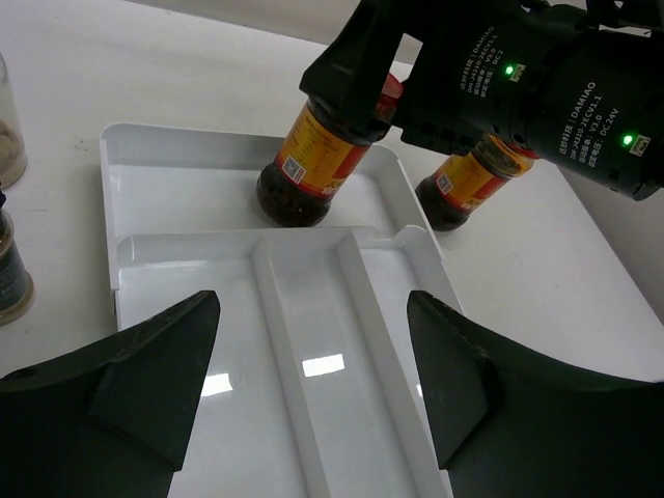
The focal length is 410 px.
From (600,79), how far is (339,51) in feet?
0.463

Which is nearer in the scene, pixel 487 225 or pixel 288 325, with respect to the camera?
pixel 288 325

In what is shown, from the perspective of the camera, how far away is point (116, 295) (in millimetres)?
235

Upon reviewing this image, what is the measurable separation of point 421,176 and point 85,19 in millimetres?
387

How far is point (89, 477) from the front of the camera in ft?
0.238

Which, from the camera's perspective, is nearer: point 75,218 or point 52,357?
point 52,357

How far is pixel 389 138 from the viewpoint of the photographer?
499mm

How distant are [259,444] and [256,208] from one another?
191mm

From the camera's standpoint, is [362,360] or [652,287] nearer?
[362,360]

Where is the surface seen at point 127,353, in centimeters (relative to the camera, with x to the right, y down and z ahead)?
(-4.3, 2.1, 8.7)

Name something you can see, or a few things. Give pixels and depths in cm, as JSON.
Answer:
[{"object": "jar", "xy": [311, 171], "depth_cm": 29.4}, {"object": "white divided tray", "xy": [188, 171], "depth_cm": 34.6}]

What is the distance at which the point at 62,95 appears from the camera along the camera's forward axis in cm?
33.5

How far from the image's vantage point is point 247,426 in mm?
263

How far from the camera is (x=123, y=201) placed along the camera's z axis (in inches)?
12.10

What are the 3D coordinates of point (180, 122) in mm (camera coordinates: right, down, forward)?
(-134, -122, 373)

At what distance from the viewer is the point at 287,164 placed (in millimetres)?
299

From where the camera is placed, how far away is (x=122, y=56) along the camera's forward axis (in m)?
0.384

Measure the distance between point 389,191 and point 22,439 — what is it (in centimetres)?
39.0
